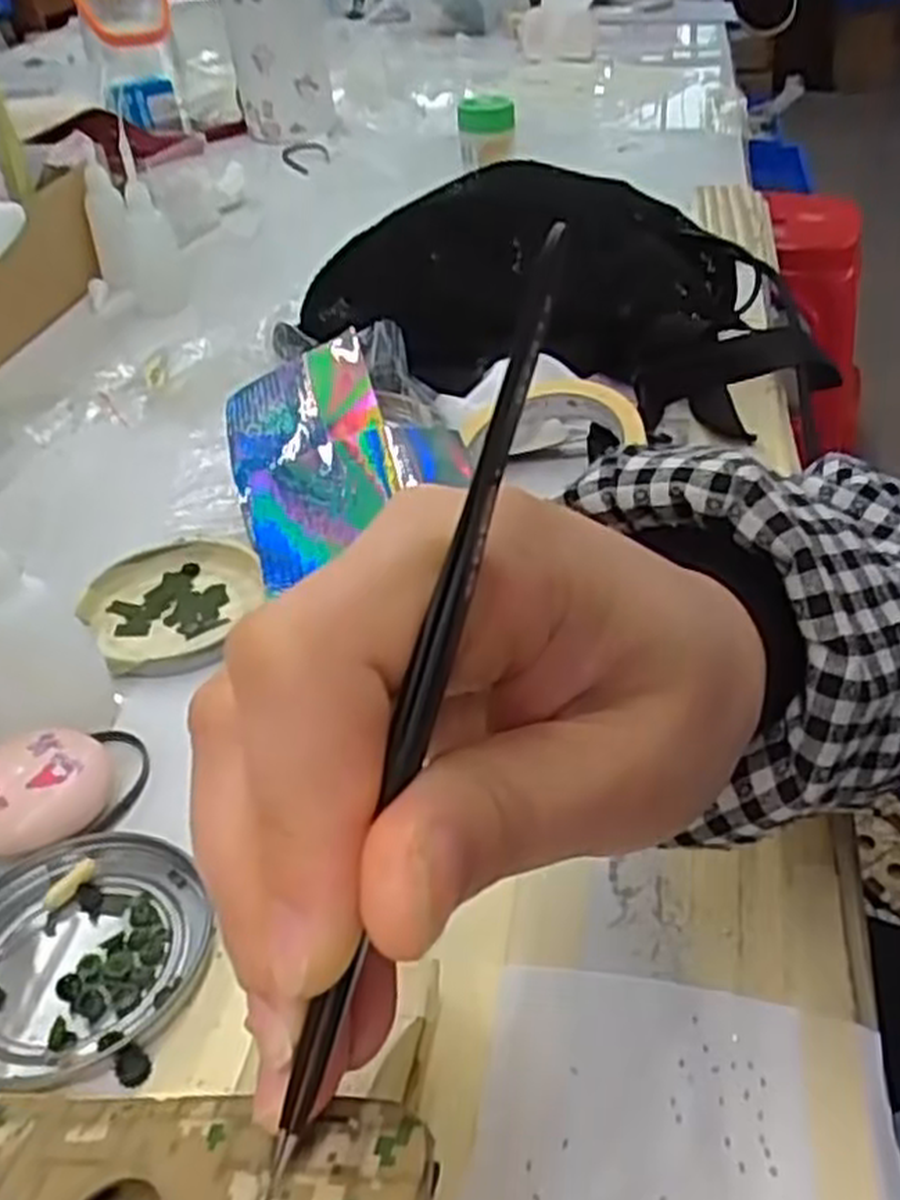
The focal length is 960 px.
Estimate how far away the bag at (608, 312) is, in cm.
57.1
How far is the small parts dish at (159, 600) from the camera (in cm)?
41.5
